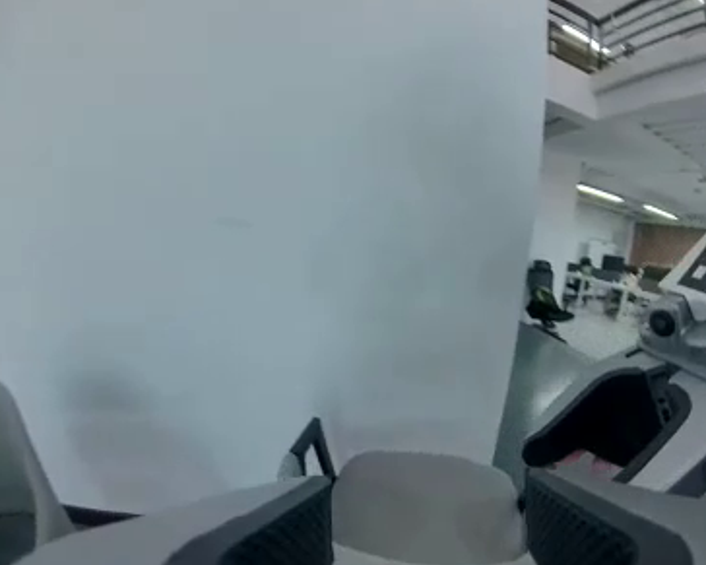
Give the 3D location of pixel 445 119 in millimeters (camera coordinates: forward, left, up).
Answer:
(680, -212, 418)

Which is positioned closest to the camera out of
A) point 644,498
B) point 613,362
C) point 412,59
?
point 644,498

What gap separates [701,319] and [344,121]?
0.734m

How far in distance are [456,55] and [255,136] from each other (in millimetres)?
538

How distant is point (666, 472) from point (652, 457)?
1.1 cm

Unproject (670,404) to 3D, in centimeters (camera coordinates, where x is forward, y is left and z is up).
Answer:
(10.0, -18.5, -6.9)

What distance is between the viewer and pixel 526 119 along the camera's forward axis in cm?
68.7

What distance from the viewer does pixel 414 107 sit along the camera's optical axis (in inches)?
26.42

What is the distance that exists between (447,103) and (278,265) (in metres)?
0.575

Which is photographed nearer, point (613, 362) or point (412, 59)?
point (613, 362)

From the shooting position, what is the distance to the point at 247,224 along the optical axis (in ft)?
2.301

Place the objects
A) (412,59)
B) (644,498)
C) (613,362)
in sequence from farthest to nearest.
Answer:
(412,59), (613,362), (644,498)

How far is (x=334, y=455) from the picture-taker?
85.5 cm

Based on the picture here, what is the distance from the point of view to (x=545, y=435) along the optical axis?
0.136 meters

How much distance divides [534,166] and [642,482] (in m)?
0.865

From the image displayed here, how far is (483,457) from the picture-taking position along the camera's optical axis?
0.938 metres

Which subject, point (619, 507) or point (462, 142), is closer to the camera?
point (619, 507)

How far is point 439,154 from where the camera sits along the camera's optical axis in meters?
0.696

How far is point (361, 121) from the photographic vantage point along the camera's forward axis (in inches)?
26.48

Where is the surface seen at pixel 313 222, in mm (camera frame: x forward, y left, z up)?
(711, 95, 142)

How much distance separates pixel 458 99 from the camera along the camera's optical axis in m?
0.671

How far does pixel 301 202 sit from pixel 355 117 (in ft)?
0.775

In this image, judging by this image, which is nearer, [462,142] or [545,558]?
[545,558]
